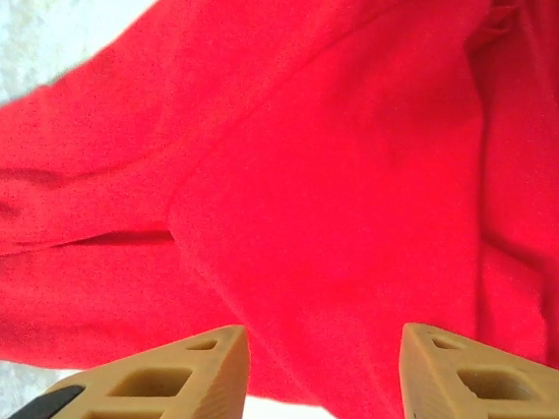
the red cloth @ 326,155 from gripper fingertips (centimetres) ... 11
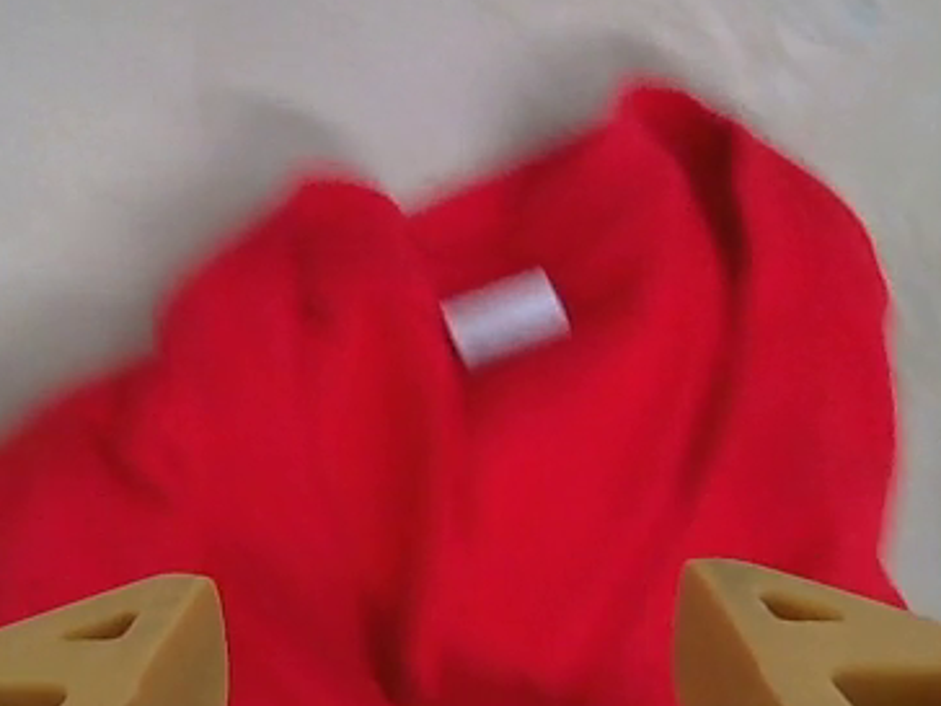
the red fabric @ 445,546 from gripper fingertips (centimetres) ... 11
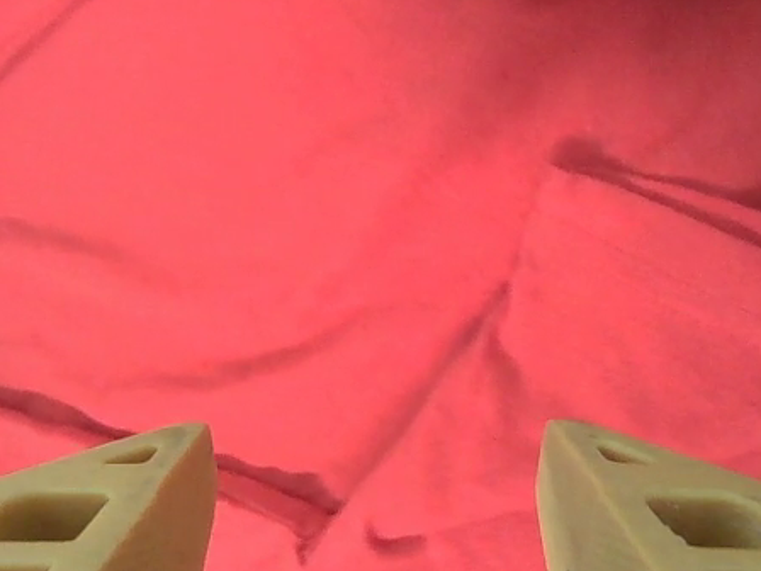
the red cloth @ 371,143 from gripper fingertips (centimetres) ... 12
